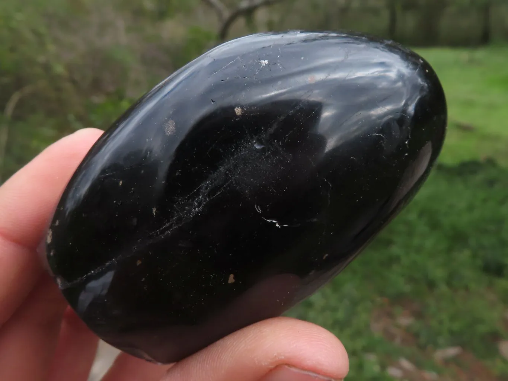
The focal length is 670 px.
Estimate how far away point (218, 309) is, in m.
0.132
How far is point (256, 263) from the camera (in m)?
0.128
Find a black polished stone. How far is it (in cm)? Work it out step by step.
Location: (241, 187)
Opposite edges: (70, 300), (427, 65)
Apparent size = √((427 − 70)² + (300 − 65)²) = 427 px
Actual size ≈ 8.2 cm
Depth = focal length × actual size / apparent size = 670 × 8.2 / 427 = 12.9 cm
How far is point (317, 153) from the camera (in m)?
0.125
